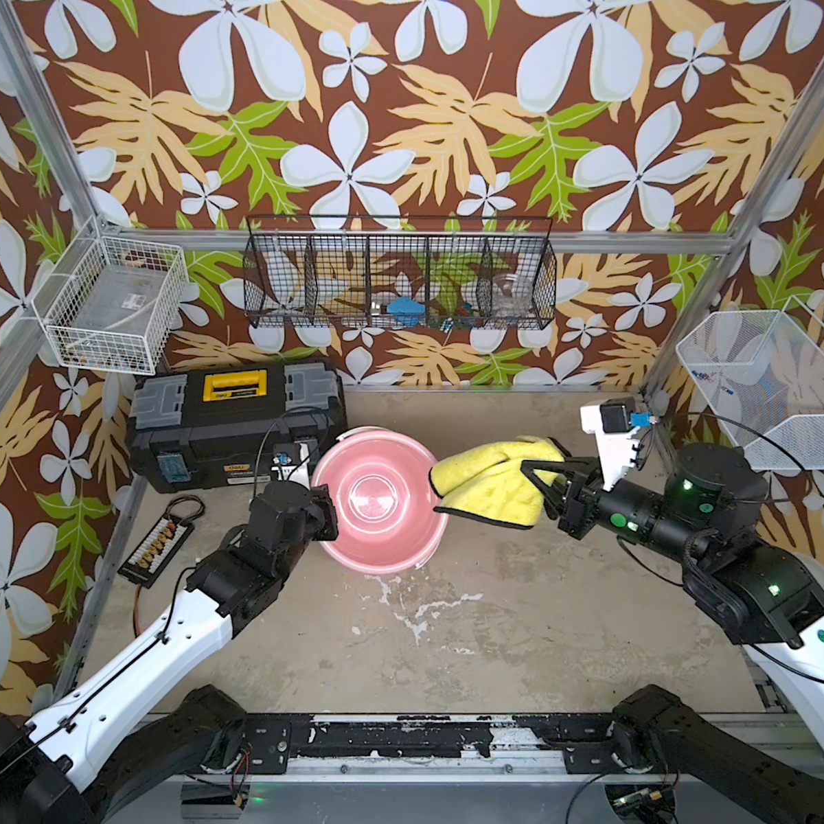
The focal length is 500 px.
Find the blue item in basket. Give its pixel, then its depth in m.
(406, 310), 0.962 m
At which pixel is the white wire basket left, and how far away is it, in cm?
(112, 303), 87.0 cm
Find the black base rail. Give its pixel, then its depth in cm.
(589, 742), 75.9 cm
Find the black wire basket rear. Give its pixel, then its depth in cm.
(370, 270), 98.7 cm
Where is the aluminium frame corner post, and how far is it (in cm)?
(794, 144), 81.2 cm
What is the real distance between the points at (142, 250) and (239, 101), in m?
0.32
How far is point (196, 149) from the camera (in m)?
0.84
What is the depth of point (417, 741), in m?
0.77
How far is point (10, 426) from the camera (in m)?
0.73
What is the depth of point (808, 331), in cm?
79.2
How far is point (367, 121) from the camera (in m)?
0.81
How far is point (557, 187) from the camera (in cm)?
89.1
